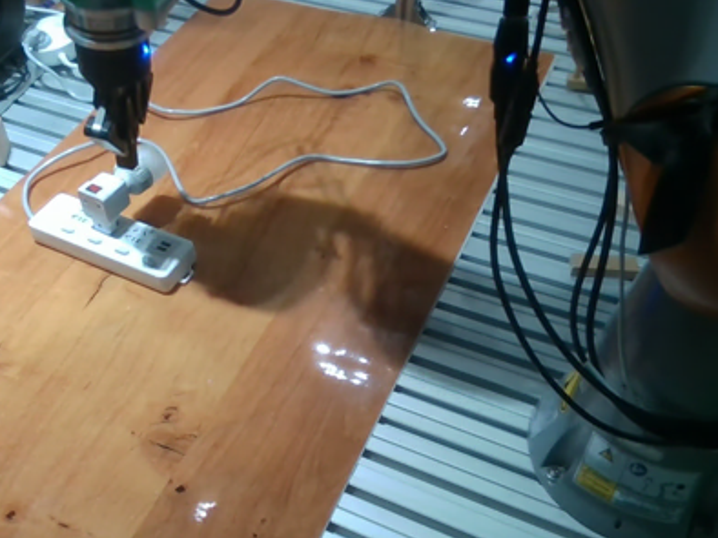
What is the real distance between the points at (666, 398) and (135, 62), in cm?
58.3
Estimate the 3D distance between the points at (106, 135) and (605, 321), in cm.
52.2
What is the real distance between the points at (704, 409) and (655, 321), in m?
0.077
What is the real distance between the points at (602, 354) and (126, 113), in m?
0.536
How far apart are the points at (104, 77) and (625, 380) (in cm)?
56.8
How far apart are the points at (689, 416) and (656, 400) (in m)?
0.027
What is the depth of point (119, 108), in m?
0.889
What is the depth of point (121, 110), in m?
0.895
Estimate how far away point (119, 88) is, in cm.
87.7
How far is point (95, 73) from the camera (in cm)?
84.6
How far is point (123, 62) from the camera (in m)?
0.838
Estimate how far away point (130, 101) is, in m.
0.891
